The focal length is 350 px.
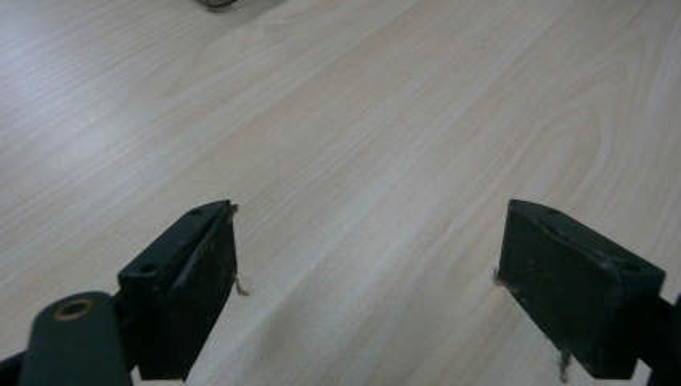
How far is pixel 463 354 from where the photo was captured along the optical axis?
11.1 cm

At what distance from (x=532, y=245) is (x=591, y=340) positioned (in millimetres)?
23

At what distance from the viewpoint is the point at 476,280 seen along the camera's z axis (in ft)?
0.412

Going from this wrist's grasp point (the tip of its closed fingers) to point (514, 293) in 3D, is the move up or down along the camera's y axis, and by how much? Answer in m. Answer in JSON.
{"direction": "down", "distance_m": 0.020}

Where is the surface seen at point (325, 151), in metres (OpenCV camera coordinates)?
(-0.006, -0.019, 0.163)

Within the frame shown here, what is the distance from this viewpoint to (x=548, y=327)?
0.258ft

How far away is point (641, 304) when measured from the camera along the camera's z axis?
6.1cm

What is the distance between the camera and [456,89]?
0.188m

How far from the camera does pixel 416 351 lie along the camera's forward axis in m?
0.112

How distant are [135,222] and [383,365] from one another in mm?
113

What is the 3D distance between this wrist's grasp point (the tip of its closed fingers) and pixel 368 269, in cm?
2.8

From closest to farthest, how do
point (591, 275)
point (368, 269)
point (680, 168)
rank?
point (591, 275) < point (368, 269) < point (680, 168)

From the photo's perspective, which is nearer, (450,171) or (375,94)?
(450,171)

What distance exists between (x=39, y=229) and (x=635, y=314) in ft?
0.642

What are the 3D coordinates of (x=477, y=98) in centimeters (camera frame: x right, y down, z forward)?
(7.3, -4.9, 18.3)

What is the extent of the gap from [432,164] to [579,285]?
94 millimetres

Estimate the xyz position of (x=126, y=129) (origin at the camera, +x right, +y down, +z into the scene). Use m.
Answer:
(-0.109, -0.032, 0.177)

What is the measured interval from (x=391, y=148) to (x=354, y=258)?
58mm

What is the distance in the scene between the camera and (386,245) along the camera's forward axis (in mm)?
135

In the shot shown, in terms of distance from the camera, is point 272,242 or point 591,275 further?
point 272,242

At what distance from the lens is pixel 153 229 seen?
0.142 metres

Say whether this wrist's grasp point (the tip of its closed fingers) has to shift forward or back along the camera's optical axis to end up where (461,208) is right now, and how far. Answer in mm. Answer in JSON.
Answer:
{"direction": "forward", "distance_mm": 31}

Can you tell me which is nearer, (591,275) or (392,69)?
(591,275)

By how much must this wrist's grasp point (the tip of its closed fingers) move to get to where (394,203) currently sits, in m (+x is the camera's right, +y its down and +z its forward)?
(0.012, -0.002, 0.033)

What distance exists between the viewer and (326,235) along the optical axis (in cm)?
13.8

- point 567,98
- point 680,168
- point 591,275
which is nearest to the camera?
point 591,275

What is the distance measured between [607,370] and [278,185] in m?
0.122
